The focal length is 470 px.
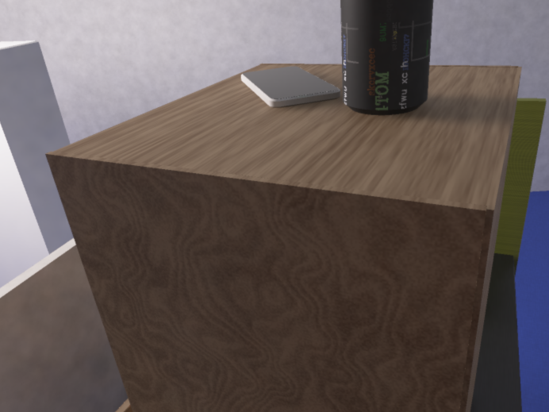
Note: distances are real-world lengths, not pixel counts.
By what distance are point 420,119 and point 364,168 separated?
0.105 metres

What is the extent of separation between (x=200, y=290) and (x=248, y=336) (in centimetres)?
5.0

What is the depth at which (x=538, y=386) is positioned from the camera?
70.88 inches

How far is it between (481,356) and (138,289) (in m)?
0.628

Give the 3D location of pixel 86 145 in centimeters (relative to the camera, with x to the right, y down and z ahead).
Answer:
(-14.7, -4.7, 37.2)

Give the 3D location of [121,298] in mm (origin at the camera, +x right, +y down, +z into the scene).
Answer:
(-130, 79, 403)

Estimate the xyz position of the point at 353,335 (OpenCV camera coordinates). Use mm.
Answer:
(51, 83, 299)

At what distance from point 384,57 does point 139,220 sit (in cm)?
21.9

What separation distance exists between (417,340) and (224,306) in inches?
5.55

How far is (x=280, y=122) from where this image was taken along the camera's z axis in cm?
38.2

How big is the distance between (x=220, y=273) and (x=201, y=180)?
0.072 m

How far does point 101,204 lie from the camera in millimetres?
358

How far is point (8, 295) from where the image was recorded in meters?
0.656

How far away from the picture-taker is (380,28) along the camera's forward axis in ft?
1.119

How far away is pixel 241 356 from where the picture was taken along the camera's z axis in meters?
0.363

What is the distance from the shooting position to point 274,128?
0.370m

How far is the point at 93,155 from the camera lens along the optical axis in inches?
13.78

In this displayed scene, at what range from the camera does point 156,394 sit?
0.451 m
